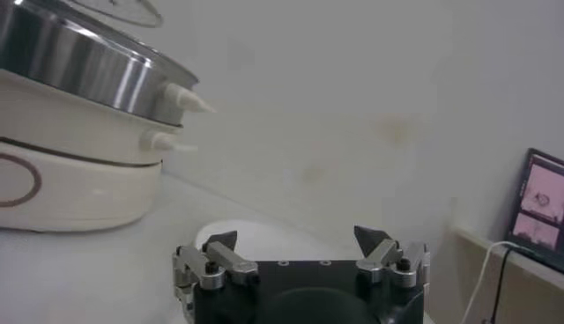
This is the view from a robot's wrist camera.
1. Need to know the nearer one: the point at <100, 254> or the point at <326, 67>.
The point at <100, 254> is in front.
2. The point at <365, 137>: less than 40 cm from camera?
No
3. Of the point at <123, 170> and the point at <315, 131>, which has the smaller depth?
Looks like the point at <123, 170>.
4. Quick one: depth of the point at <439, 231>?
Maybe 74.6 cm.
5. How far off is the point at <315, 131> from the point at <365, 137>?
Somewhere around 12.4 cm.
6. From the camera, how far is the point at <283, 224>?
The depth is 72.6 cm.
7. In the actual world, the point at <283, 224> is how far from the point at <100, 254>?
Somewhere around 46.2 cm.
